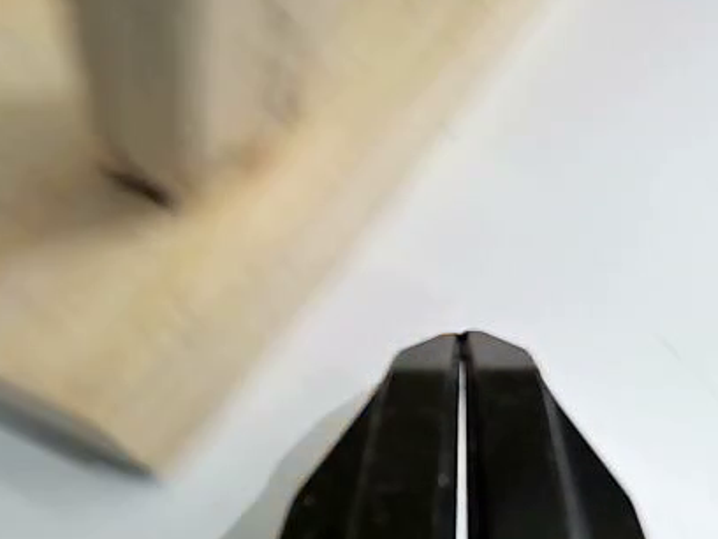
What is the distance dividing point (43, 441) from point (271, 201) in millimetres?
62

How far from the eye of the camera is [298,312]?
0.115 m

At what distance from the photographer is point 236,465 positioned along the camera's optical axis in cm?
10.1

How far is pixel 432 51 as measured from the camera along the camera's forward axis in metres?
0.161

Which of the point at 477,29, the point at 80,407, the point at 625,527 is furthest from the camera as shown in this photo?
the point at 477,29

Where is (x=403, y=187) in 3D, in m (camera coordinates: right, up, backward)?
(0.012, 0.021, -0.140)

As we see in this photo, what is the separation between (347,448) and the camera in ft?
0.223

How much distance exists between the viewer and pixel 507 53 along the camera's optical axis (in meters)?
0.181

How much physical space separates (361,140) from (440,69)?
0.040m

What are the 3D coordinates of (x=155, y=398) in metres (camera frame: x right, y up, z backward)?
(-0.035, -0.023, -0.099)

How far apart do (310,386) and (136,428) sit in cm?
3.0

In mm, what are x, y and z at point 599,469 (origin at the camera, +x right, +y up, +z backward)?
(29, -24, -60)

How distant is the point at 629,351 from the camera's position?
11.8 centimetres

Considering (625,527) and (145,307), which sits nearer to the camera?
(625,527)

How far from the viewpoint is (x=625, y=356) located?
11.7 cm

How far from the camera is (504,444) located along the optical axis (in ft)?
0.198

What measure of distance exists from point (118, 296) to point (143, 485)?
3.4 centimetres

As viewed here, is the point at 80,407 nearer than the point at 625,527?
No

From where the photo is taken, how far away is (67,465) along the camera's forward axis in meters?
0.100

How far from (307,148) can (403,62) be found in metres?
0.045

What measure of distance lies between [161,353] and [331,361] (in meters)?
0.030

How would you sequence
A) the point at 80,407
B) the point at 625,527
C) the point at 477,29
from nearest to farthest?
the point at 625,527 → the point at 80,407 → the point at 477,29
